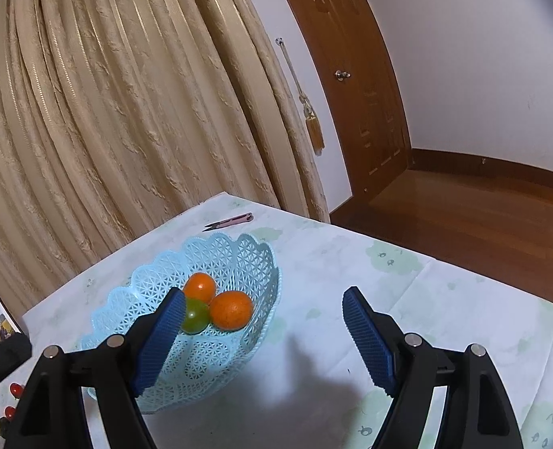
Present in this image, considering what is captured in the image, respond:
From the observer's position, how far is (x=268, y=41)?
2.879 feet

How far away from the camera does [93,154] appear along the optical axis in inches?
25.16

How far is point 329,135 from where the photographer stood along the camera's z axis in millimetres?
1413

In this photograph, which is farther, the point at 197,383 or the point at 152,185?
the point at 152,185

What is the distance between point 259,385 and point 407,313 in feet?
0.42

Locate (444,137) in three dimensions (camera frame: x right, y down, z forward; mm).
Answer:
(1510, -773, 1722)

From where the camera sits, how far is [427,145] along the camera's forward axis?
6.274 ft

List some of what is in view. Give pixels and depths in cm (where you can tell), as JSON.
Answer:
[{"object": "orange mandarin", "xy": [231, 309], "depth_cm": 19.5}, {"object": "light blue lattice basket", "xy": [249, 252], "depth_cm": 24.8}, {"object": "wooden floor", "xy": [486, 212]}]

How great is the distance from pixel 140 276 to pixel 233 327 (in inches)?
5.89

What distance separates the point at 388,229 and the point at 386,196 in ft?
1.52

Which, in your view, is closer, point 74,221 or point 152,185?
point 74,221

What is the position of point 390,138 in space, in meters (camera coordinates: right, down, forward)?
(0.965, -0.720, 1.837)

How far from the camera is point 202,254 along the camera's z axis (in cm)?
28.2

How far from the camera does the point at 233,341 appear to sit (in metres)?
0.20

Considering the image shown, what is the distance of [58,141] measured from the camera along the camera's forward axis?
0.52m

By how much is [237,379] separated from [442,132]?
2363 mm

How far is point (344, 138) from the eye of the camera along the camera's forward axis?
1.51 metres
